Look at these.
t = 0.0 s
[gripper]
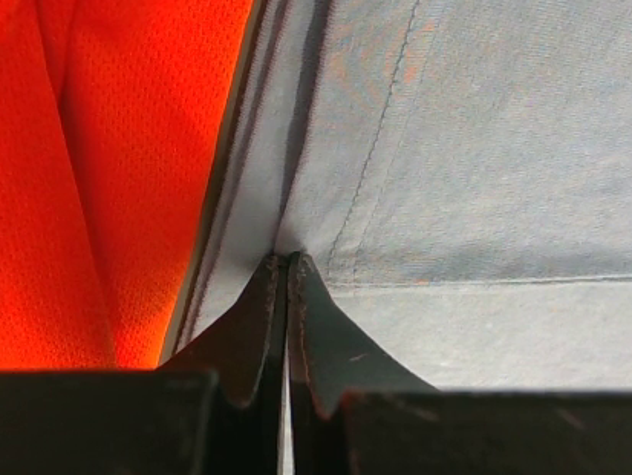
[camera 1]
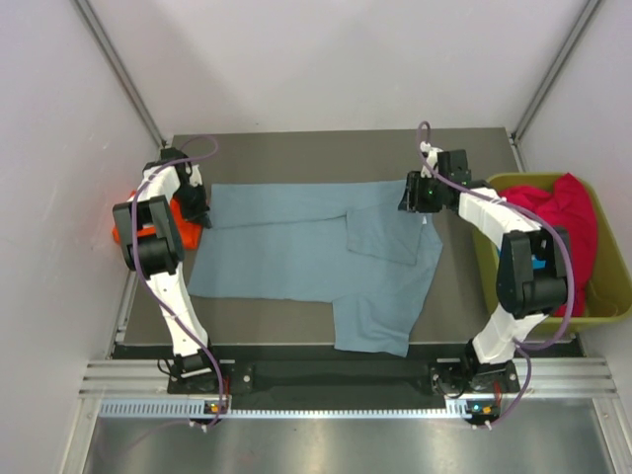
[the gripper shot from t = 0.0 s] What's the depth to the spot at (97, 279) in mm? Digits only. 112
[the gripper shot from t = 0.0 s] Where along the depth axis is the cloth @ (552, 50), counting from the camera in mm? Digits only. 124
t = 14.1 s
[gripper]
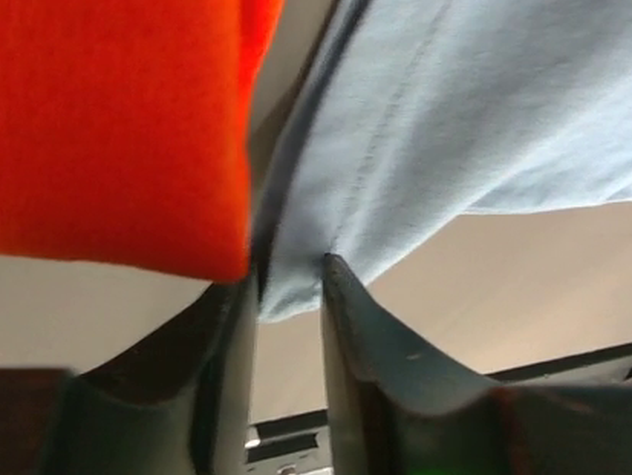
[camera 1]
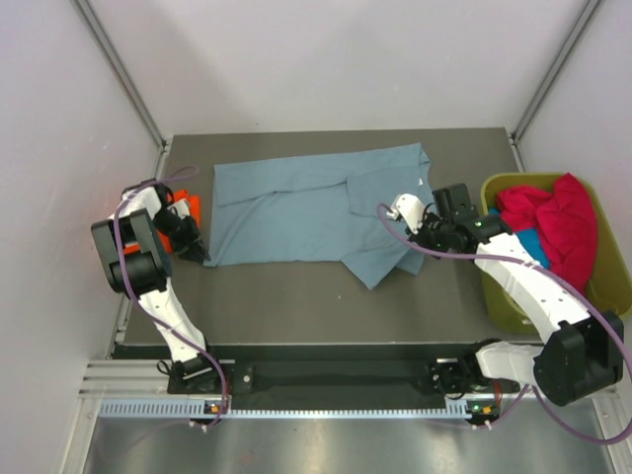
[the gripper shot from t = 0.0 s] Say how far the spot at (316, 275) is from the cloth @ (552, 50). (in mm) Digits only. 68
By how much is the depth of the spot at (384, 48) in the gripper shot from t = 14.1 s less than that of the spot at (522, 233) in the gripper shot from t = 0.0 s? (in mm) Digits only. 43
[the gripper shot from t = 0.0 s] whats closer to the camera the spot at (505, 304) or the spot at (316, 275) spot at (316, 275)
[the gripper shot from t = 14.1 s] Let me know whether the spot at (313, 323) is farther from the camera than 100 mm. yes
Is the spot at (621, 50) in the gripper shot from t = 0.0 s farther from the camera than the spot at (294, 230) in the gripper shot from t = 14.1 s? no
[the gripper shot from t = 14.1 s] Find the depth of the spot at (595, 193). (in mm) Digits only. 215
